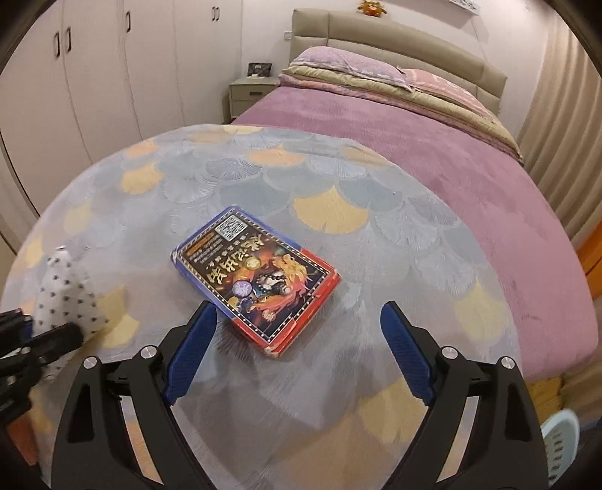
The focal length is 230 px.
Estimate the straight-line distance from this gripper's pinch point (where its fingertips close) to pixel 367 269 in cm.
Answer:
5.4

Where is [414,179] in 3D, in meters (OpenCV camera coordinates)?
(0.122, -0.070, 0.223)

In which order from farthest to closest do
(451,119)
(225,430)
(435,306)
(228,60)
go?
(228,60) > (451,119) > (435,306) > (225,430)

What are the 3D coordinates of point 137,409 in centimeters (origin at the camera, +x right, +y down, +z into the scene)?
(-4.5, 4.6, 4.0)

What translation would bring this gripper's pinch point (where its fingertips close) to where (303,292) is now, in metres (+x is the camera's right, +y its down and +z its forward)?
(0.000, -0.011, -0.007)

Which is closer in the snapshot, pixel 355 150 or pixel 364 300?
pixel 364 300

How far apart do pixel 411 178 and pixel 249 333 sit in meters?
0.219

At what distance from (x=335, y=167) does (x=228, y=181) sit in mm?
104

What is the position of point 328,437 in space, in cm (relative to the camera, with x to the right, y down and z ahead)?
(1.4, 10.0, 9.0)

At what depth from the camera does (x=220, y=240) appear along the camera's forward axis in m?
0.139

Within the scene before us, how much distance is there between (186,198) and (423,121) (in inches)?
49.71

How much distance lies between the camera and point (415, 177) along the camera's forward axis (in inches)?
23.31

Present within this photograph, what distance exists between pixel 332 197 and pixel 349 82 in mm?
1272

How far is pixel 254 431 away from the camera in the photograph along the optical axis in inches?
3.55

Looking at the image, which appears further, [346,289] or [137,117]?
[137,117]

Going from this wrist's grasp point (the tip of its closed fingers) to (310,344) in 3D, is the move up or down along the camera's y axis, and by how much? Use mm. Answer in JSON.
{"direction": "down", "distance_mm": 19}

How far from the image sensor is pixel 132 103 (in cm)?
78.9

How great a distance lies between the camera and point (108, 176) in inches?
8.12

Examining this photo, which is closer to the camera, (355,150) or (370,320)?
(370,320)

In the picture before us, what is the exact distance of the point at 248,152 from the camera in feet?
0.762

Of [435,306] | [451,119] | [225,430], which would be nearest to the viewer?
[225,430]

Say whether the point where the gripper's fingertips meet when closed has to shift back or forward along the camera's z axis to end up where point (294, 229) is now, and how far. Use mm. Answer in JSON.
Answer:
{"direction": "forward", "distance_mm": 41}

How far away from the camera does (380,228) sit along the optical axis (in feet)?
0.576

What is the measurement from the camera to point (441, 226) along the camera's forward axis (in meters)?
0.182

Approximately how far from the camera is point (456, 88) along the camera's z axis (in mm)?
1041

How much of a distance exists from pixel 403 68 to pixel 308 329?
6.554ft

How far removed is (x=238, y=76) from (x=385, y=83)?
4.822 ft
